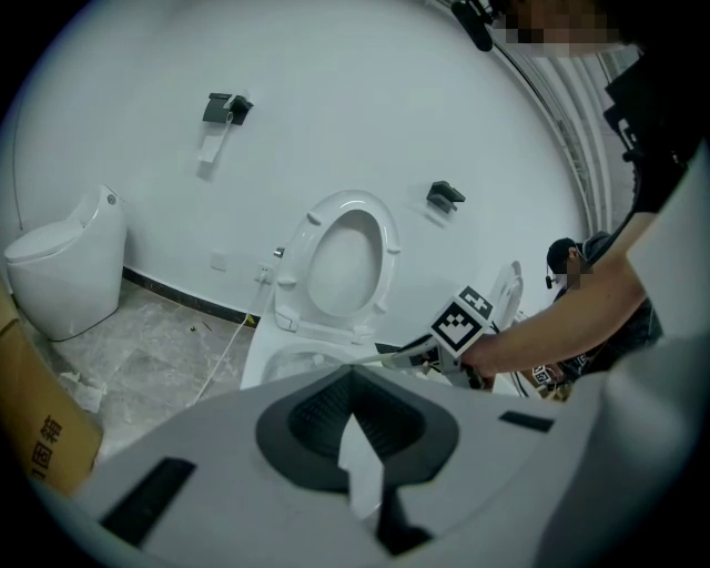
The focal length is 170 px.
point (x=234, y=189) distance from lens:
612 mm
point (x=272, y=316) distance from viewpoint:
464 mm
point (x=259, y=306) distance from viewpoint:
850 mm
real distance point (x=459, y=165) to point (x=259, y=306):
1394 mm
point (x=359, y=260) depth (from camera):
535 mm
